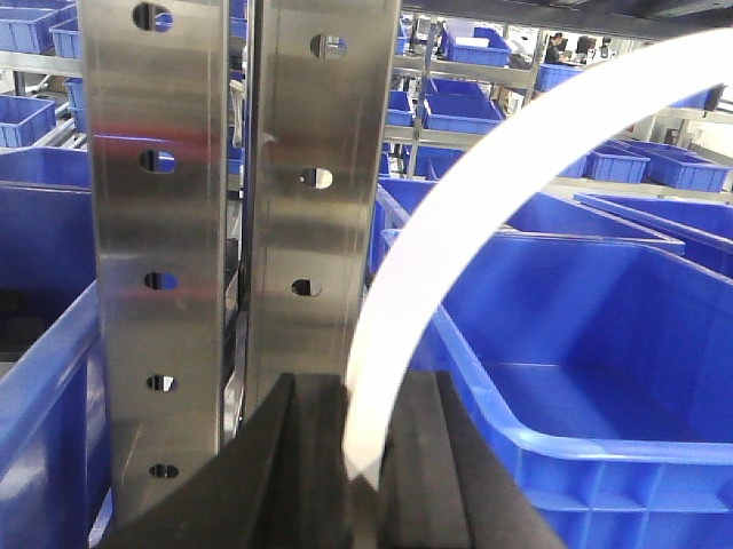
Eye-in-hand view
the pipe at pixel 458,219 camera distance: 9.6 cm
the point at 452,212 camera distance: 9.7 cm
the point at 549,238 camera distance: 65.2 cm
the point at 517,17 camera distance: 87.1 cm
